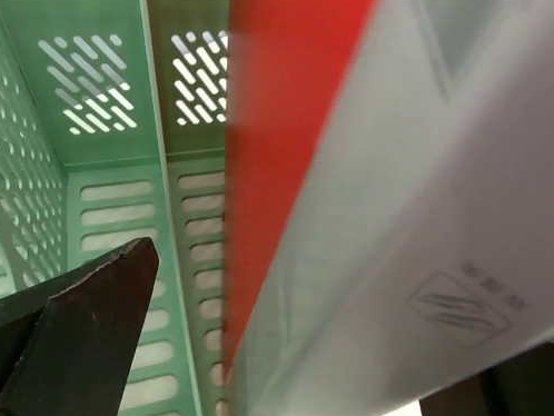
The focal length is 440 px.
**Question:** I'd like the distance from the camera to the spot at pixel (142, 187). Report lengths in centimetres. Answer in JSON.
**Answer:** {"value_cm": 38.1}

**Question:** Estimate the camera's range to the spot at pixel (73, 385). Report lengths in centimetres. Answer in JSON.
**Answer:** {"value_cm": 9.9}

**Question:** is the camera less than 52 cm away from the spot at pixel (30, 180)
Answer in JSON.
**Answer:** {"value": true}

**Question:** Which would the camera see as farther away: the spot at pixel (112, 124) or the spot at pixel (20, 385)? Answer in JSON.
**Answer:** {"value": "spot at pixel (112, 124)"}

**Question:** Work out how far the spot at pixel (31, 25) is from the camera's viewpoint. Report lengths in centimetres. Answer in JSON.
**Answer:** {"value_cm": 26.3}

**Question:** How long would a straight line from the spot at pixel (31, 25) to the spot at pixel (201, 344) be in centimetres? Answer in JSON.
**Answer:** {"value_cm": 23.3}

